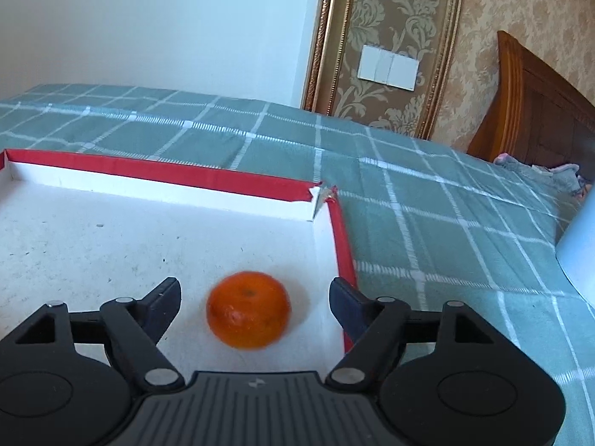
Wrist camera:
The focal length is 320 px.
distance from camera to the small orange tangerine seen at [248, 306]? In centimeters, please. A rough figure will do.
In this image, the depth of the small orange tangerine seen at [248, 306] is roughly 15 centimeters.
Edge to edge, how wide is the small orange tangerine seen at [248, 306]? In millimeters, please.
Width-wise, the small orange tangerine seen at [248, 306] comes in at 44 millimeters.
